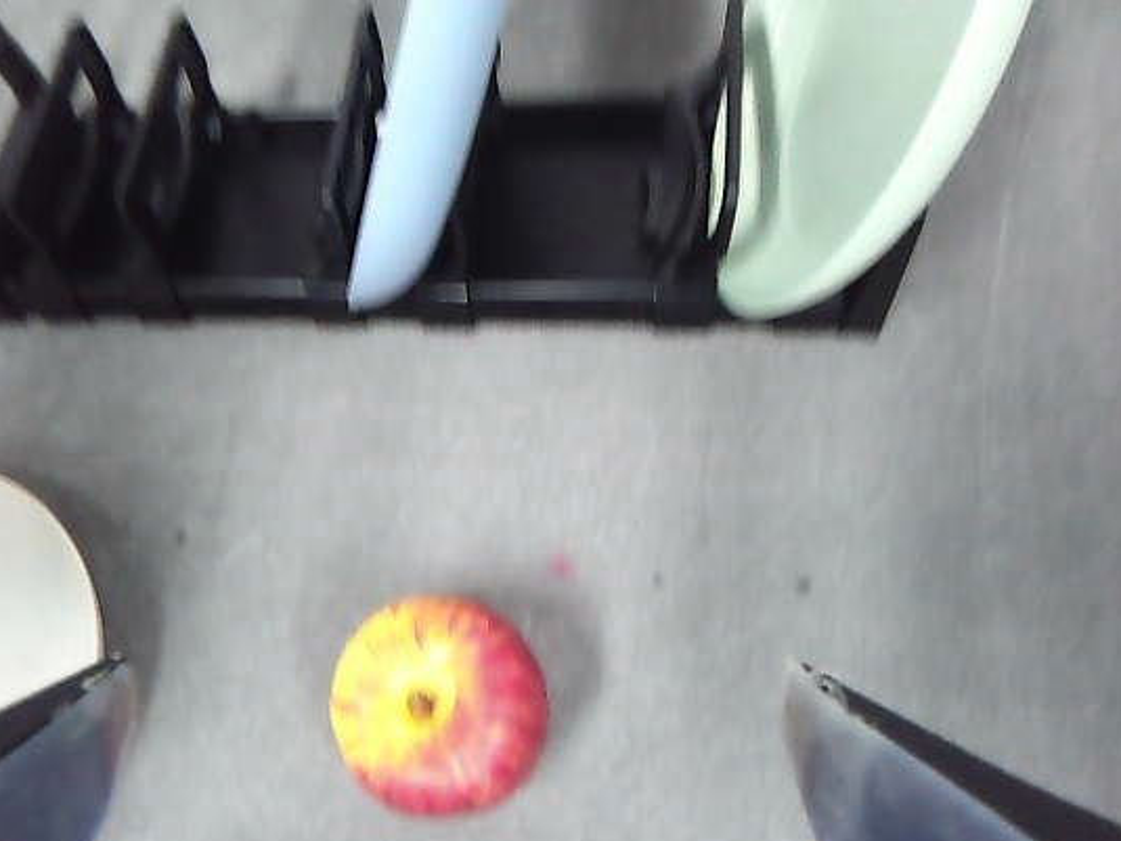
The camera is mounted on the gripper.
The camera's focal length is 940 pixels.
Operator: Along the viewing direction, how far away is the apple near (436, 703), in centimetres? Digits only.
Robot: 29.3
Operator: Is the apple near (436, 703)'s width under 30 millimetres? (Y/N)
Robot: N.
